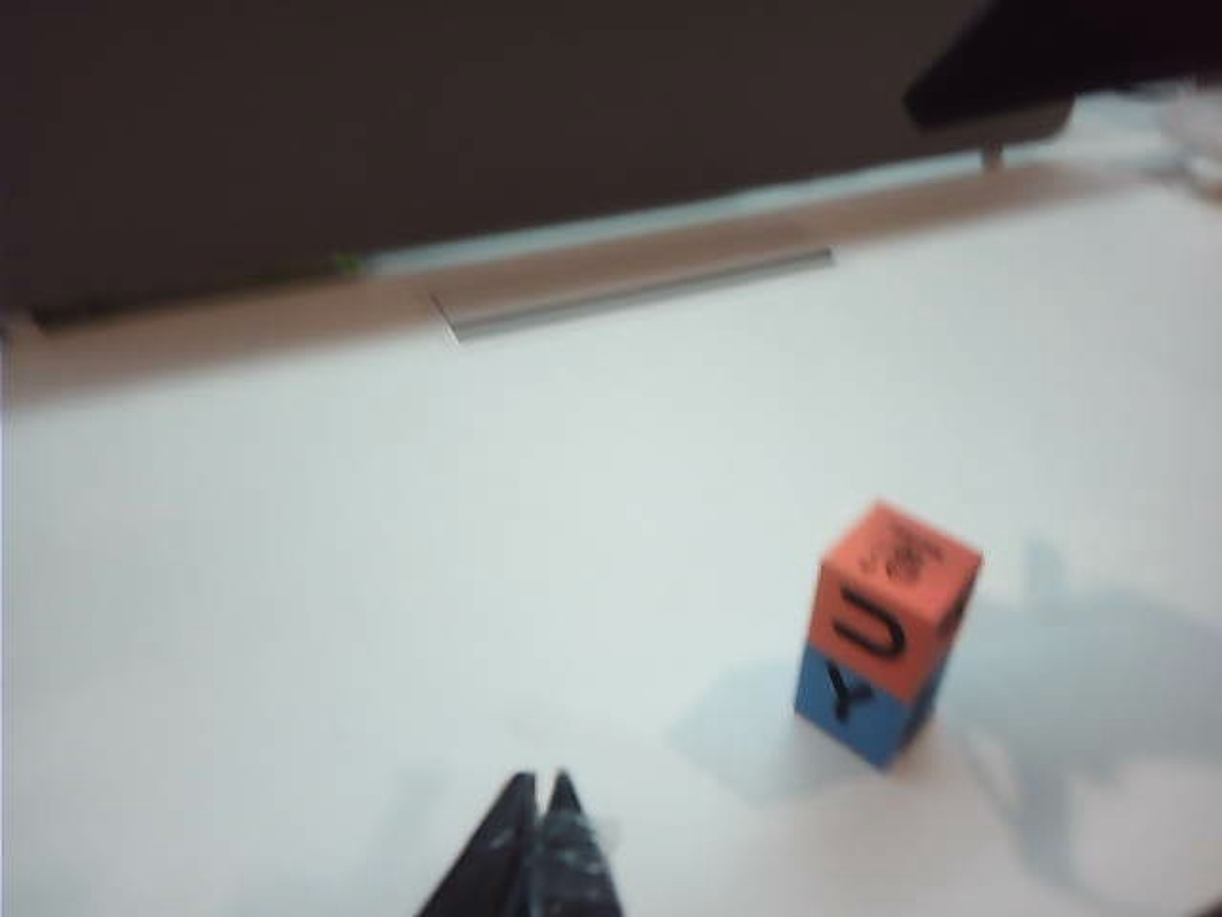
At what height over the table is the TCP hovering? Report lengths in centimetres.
26.6 cm.
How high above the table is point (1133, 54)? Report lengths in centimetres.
30.8 cm.
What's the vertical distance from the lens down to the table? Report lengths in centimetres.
35.5 cm.
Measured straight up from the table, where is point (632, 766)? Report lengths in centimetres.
0.0 cm.
